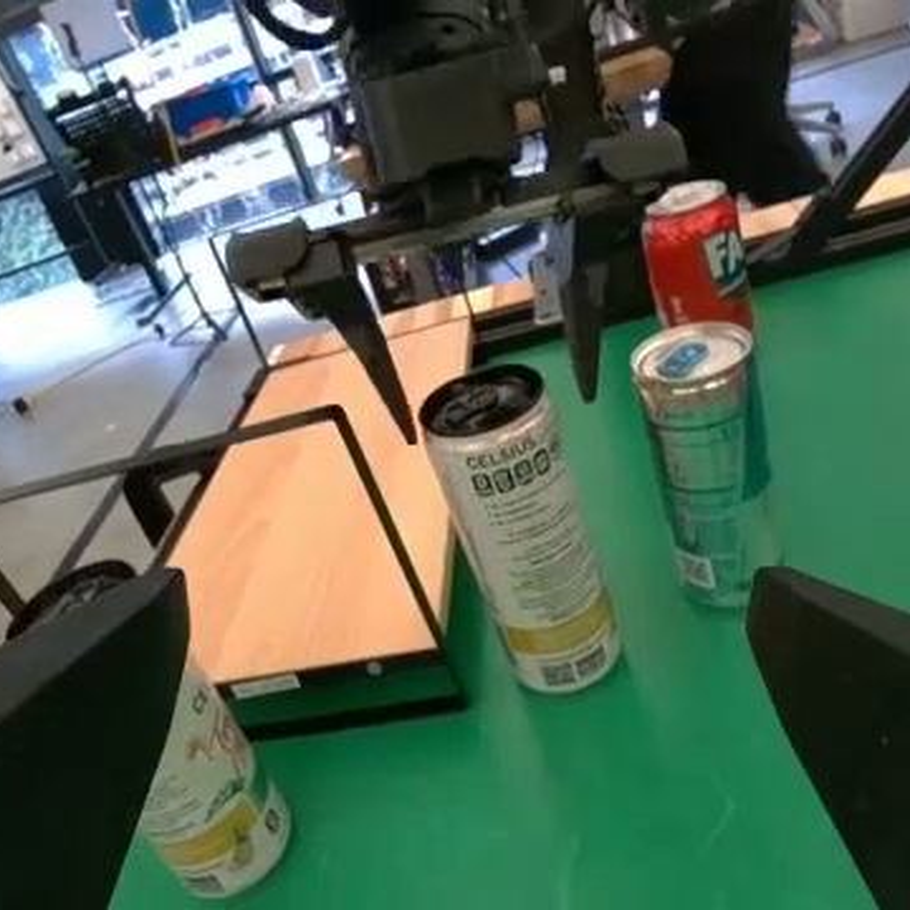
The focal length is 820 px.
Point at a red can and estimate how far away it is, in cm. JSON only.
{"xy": [693, 218], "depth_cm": 53.8}
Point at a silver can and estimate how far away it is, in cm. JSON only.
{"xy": [693, 362], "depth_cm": 35.8}
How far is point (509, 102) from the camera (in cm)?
27.7
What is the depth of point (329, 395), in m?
0.685
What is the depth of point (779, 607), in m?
0.100
